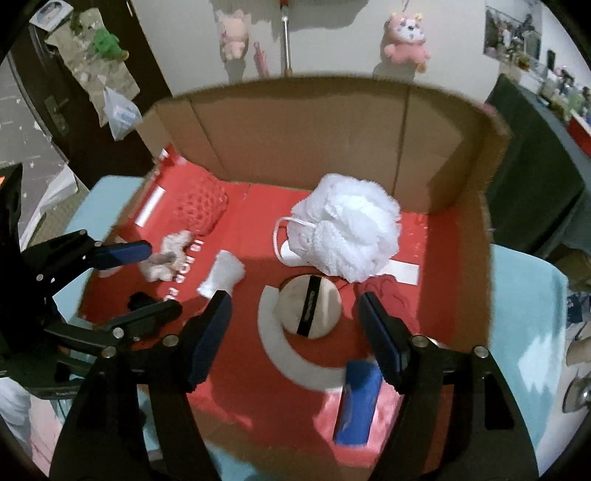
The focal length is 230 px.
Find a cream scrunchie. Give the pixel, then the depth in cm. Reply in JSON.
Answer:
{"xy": [166, 255], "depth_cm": 21.9}

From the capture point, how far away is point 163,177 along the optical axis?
0.263m

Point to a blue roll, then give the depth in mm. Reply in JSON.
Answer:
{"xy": [358, 400], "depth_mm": 130}

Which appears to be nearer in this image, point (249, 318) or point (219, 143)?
point (249, 318)

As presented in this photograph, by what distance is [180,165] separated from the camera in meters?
0.277

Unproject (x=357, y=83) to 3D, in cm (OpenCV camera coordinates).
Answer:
(4.6, -11.1, 13.4)

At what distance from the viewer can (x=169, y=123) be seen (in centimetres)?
22.9

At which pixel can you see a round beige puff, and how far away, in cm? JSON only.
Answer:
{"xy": [310, 307], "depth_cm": 17.7}

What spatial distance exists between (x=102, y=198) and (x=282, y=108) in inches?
19.28

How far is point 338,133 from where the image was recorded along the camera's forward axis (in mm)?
181

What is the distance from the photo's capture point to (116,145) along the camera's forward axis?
3.049 ft

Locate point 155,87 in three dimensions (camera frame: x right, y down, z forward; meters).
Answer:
(-0.880, -0.944, 1.028)

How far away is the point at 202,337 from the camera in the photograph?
0.076 metres

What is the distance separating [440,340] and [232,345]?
17.5 cm

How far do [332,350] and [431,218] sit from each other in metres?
0.164

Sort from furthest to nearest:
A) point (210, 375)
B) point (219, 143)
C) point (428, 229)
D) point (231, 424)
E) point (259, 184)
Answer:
point (259, 184)
point (219, 143)
point (428, 229)
point (210, 375)
point (231, 424)

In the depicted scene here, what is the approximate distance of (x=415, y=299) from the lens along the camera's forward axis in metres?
0.176

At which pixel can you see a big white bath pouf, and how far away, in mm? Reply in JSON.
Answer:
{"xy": [347, 229], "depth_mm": 160}

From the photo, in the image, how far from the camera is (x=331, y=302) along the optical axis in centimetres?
17.7

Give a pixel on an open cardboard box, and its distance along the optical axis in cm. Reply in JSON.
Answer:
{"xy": [296, 130], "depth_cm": 19.3}

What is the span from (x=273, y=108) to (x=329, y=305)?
0.175 m

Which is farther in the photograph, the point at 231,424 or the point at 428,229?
the point at 428,229
